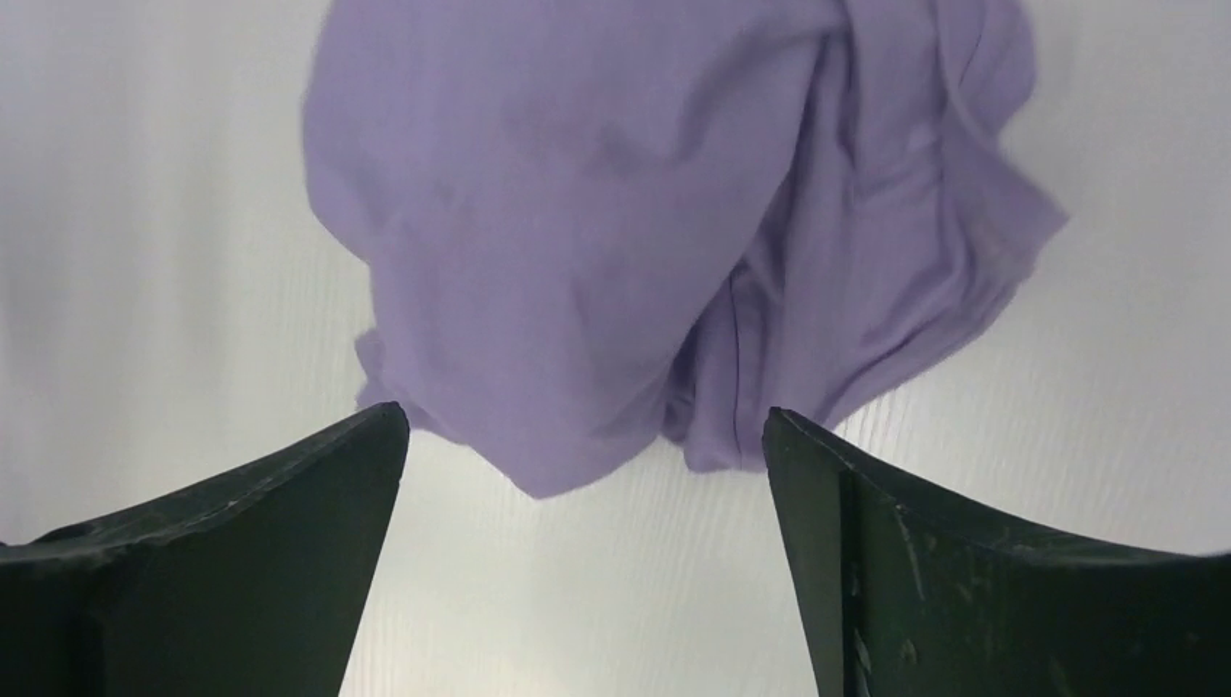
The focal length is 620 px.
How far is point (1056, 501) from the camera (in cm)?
23.8
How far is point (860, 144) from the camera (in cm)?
21.3
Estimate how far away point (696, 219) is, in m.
0.199
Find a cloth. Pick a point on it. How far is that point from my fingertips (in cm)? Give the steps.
Where the fingertips would meet: at (584, 420), depth ≈ 14.9 cm
Cloth: at (685, 211), depth ≈ 19.8 cm
Forward = object depth − fingertip depth = 19.8 − 14.9 = 4.9 cm
Right of the fingertips ≈ 3.0 cm
Down from the fingertips ≈ -6.1 cm
Total distance = √(forward² + right² + down²) = √(4.9² + 3.0² + (-6.1)²) = 8.4 cm
